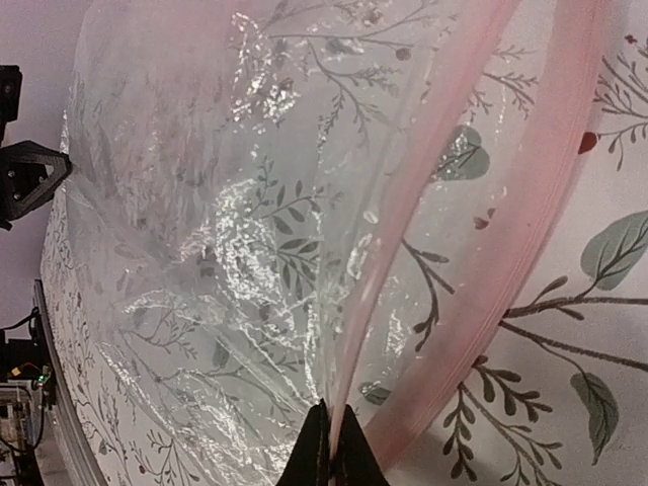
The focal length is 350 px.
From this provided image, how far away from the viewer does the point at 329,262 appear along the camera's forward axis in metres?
0.12

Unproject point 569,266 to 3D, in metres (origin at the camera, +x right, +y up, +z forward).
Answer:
(0.066, -0.007, 0.077)

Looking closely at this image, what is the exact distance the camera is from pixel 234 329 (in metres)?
0.15

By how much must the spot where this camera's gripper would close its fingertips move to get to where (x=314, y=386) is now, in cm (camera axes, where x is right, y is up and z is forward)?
(-0.6, -0.1, 2.5)

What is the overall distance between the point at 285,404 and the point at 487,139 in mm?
120

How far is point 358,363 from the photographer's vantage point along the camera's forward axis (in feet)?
0.36

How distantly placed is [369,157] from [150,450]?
226 millimetres

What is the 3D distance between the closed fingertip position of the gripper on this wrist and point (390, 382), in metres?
0.02

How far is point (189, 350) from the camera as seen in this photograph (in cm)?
16.6

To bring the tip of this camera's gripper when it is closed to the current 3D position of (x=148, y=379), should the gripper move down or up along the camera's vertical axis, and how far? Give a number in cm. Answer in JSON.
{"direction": "down", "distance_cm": 3.7}

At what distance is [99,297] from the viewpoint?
262 mm

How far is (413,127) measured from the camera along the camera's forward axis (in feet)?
0.36

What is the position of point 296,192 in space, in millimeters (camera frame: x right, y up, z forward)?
(-12, 19, 138)

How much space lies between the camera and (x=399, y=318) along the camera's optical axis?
0.342 feet

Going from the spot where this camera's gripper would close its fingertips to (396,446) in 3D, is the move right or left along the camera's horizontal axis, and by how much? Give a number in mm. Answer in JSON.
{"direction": "right", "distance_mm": 21}

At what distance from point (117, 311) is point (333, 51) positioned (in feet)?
0.77

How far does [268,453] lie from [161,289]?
0.12 m

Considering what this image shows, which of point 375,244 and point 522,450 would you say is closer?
point 522,450

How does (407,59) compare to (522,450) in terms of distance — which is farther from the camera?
(407,59)

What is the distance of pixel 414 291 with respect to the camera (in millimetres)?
103

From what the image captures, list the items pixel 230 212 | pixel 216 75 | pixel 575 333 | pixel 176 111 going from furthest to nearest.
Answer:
1. pixel 176 111
2. pixel 216 75
3. pixel 230 212
4. pixel 575 333

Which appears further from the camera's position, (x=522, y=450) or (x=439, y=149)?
(x=439, y=149)

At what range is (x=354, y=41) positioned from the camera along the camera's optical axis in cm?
13.3

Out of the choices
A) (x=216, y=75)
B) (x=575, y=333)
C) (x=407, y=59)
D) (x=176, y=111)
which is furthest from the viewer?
(x=176, y=111)

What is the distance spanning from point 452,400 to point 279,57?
0.17m

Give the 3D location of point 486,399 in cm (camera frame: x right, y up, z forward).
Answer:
(4.6, -4.5, 8.4)

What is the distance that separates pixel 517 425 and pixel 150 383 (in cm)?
20.3
